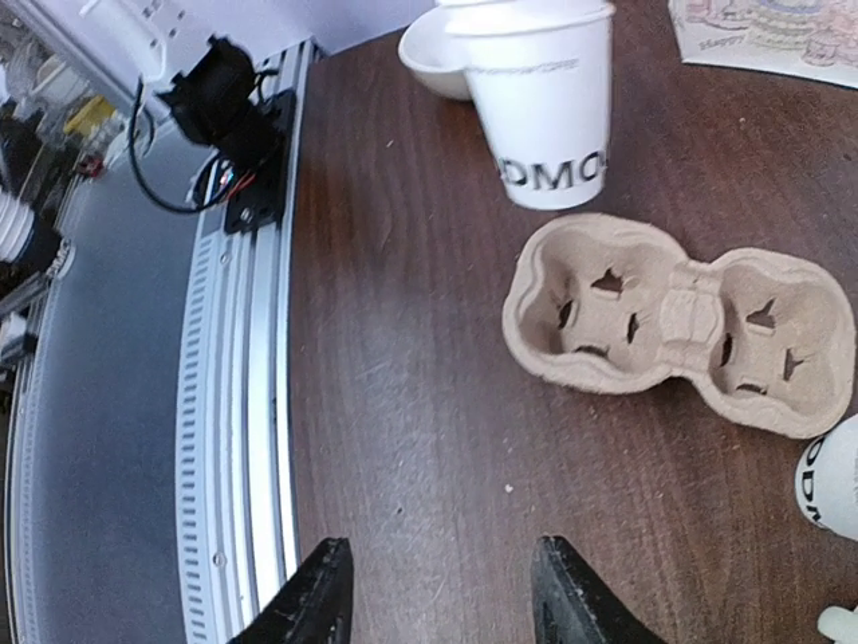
- Work out how far left or right the cup at (538,54) is from the claw. Use millimeters. Roughly is fine. Use a full sentence.
- Laterally, the cup at (538,54) lies away from the gripper tips by 47 mm right.
- How far ahead of the fingertips, along the approach axis, is the cup at (538,54) in millimeters? Roughly is fine. Use a full sentence.
- The gripper's remaining advance to be level with the cup at (538,54) is 163 mm.
